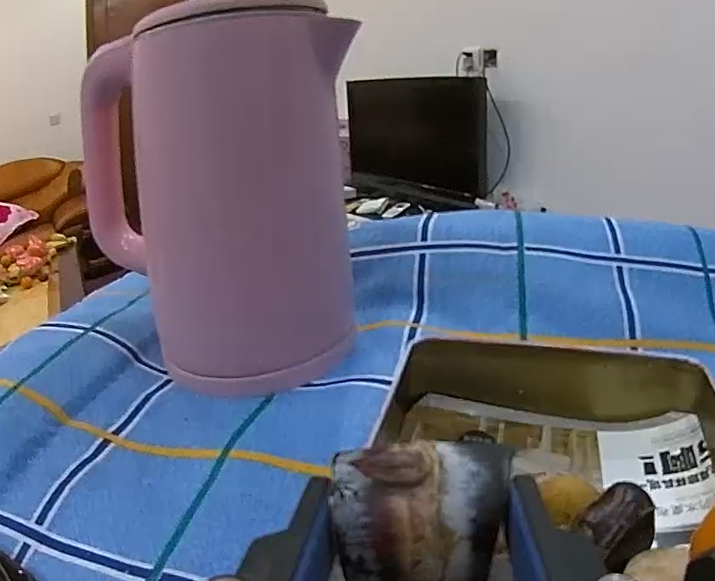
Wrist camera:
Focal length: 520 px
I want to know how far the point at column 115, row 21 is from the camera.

3506 millimetres

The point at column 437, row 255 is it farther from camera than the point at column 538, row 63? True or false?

false

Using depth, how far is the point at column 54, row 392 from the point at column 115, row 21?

4357 millimetres

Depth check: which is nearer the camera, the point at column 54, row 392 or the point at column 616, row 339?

the point at column 54, row 392

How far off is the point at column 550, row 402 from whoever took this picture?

252 millimetres

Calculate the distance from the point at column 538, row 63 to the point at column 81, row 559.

1815 millimetres

